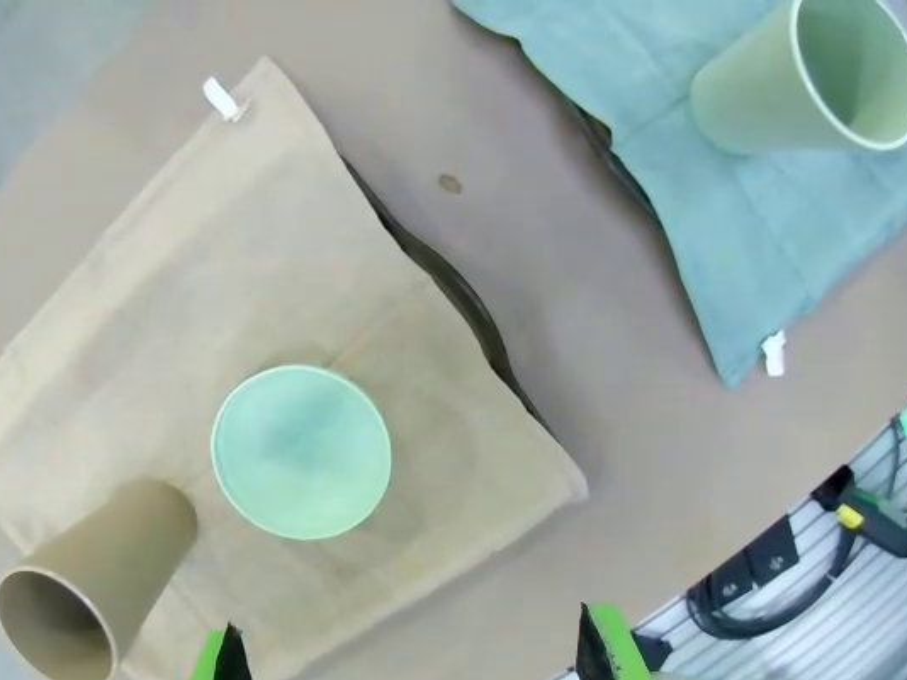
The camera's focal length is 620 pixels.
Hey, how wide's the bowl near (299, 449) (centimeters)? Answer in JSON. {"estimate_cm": 11.5}
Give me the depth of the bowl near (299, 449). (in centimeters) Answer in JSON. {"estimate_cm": 38.1}
